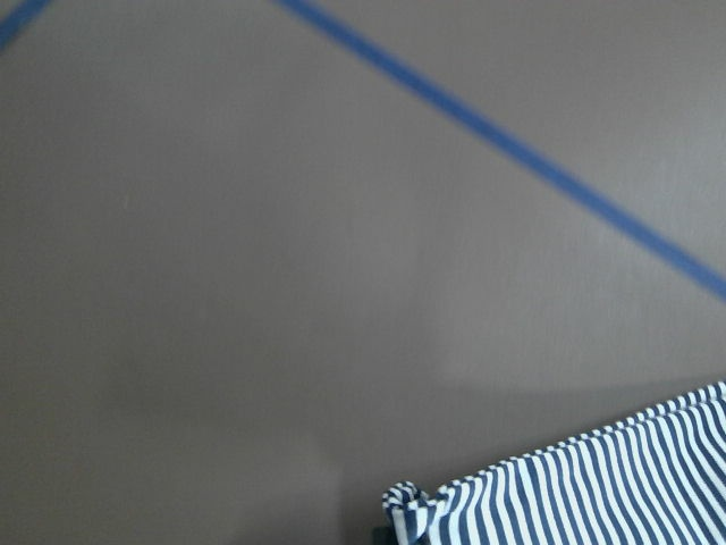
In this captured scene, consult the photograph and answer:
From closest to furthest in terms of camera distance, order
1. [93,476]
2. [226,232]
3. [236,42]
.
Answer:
1. [93,476]
2. [226,232]
3. [236,42]

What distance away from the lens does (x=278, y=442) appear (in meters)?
0.208

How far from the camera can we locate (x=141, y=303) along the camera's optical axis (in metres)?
0.214

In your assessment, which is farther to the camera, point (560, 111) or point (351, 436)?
point (560, 111)

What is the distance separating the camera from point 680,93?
0.883 ft

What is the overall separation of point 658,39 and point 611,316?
0.153m

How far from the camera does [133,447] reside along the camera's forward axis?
0.201 metres

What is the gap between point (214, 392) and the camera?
8.25 inches

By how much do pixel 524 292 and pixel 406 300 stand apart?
0.054 metres

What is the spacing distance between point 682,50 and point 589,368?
17.8cm

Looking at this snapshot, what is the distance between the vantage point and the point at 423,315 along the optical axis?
0.747 feet

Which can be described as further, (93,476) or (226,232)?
(226,232)

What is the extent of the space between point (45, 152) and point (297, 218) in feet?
0.360

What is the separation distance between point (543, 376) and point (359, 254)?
0.096 metres

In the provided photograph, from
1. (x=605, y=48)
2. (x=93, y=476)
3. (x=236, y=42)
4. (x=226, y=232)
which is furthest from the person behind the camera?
(x=605, y=48)

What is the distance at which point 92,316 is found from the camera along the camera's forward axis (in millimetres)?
210

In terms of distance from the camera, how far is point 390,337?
22.4cm

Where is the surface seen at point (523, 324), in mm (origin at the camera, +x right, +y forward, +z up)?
(70, 232, -21)

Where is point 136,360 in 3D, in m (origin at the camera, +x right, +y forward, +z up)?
(-0.090, 0.209, -0.034)

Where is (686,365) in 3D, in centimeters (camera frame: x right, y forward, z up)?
(14.7, 23.9, -4.1)

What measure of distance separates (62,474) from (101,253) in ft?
0.281

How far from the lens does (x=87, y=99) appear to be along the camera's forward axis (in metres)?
0.231

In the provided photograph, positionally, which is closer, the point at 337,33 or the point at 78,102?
the point at 78,102
